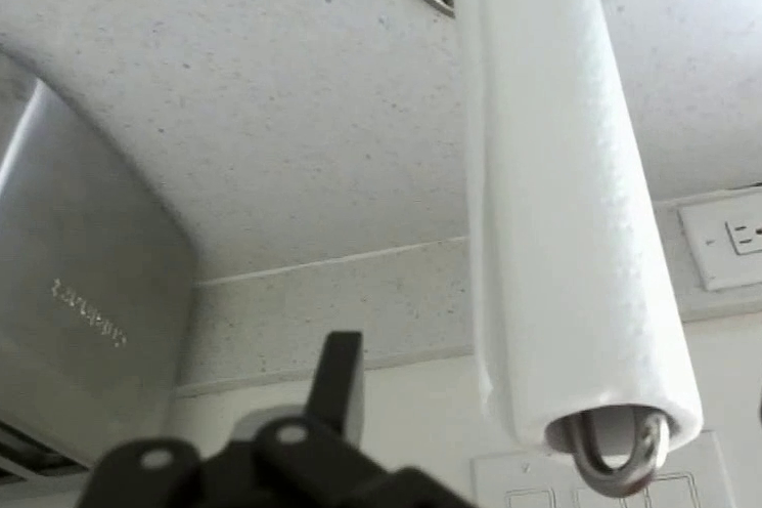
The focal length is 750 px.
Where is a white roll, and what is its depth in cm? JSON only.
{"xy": [579, 337], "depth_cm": 22.7}
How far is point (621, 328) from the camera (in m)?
0.226
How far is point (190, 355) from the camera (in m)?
0.646
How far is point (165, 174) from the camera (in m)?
0.560
